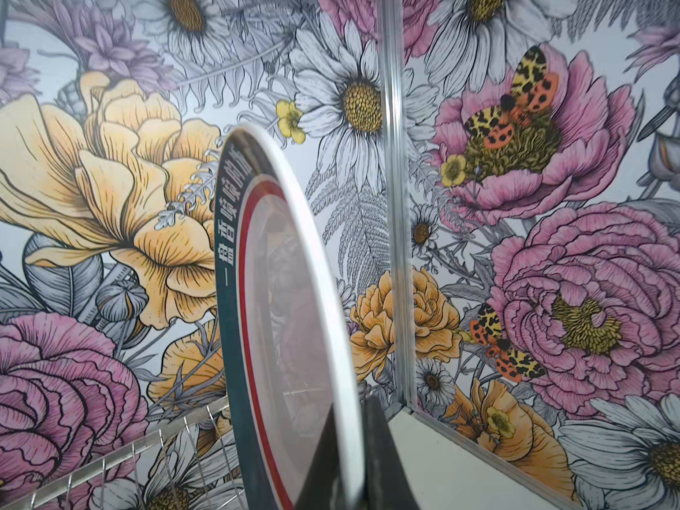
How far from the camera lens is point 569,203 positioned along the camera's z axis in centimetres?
45.7

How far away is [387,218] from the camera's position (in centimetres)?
70.7

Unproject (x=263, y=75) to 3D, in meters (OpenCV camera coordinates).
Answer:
(-0.121, -0.270, 0.478)

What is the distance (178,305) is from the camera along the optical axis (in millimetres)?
440

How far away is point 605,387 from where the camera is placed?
0.477m

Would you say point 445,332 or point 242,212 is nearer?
point 242,212

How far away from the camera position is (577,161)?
1.428ft

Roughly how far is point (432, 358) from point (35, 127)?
788 mm

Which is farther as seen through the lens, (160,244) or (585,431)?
(585,431)

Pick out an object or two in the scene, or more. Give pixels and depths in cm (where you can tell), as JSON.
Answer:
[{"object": "teal-rimmed plate", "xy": [282, 291]}, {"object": "aluminium corner post", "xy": [394, 222], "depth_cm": 69.6}]

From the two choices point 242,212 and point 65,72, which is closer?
point 242,212

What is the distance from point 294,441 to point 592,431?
612mm

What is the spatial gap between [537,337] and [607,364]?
0.339 feet

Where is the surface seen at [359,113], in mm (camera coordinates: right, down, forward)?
(42, -278, 612)

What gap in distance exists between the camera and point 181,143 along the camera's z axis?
41.9 centimetres

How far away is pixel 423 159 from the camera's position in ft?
2.095

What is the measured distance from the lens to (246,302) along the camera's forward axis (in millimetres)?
208

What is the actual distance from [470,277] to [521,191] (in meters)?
0.192
